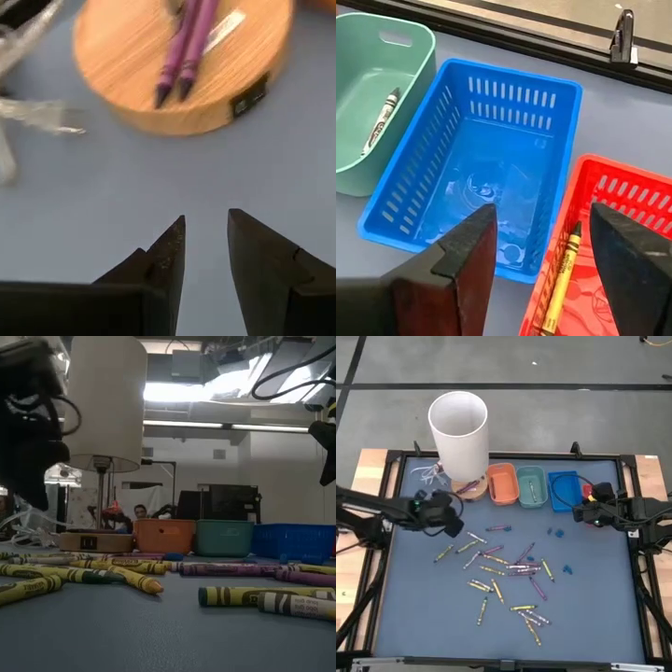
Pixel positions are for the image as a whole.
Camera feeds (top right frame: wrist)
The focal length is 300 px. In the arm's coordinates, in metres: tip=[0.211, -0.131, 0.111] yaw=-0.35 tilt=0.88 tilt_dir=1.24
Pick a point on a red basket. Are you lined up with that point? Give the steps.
Red basket: at (668, 224)
Where the gripper would land, going straight down: (541, 260)
Error right in the picture: about 0.094 m
Error up in the picture: about 0.033 m
Picture right, in the arm's axes = (cos(yaw), sin(yaw)) = (cos(-0.35), sin(-0.35)) = (0.939, -0.343)
Picture up, in the arm's axes = (-sin(yaw), cos(yaw)) = (0.343, 0.939)
Move = error right * picture right + error up * picture up = 0.094 * (0.939, -0.343) + 0.033 * (0.343, 0.939) = (0.100, -0.001) m
New position = tip + move = (0.211, -0.131) + (0.100, -0.001) = (0.311, -0.132) m
Length of the move = sqrt(0.100^2 + (-0.001)^2) = 0.100 m
Lined up (within 0.02 m)? 0.100 >= 0.02, so no
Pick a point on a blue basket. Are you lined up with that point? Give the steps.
Blue basket: at (477, 160)
Where the gripper would land, going straight down: (541, 260)
Error right in the picture: about -0.049 m
Error up in the picture: about 0.097 m
Picture right, in the arm's axes = (cos(yaw), sin(yaw)) = (cos(-0.35), sin(-0.35)) = (0.939, -0.343)
Picture up, in the arm's axes = (-sin(yaw), cos(yaw)) = (0.343, 0.939)
Move = error right * picture right + error up * picture up = -0.049 * (0.939, -0.343) + 0.097 * (0.343, 0.939) = (-0.013, 0.108) m
New position = tip + move = (0.211, -0.131) + (-0.013, 0.108) = (0.198, -0.023) m
Length of the move = sqrt((-0.013)^2 + 0.108^2) = 0.109 m
Lined up (within 0.02 m)? 0.109 >= 0.02, so no
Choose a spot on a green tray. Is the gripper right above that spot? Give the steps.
Green tray: at (342, 103)
Where the gripper would land, going straight down: (541, 260)
Error right in the picture: about -0.179 m
Error up in the picture: about 0.154 m
Picture right, in the arm's axes = (cos(yaw), sin(yaw)) = (cos(-0.35), sin(-0.35)) = (0.939, -0.343)
Picture up, in the arm's axes = (-sin(yaw), cos(yaw)) = (0.343, 0.939)
Move = error right * picture right + error up * picture up = -0.179 * (0.939, -0.343) + 0.154 * (0.343, 0.939) = (-0.115, 0.206) m
New position = tip + move = (0.211, -0.131) + (-0.115, 0.206) = (0.096, 0.075) m
Length of the move = sqrt((-0.115)^2 + 0.206^2) = 0.236 m
Lined up (within 0.02 m)? 0.236 >= 0.02, so no
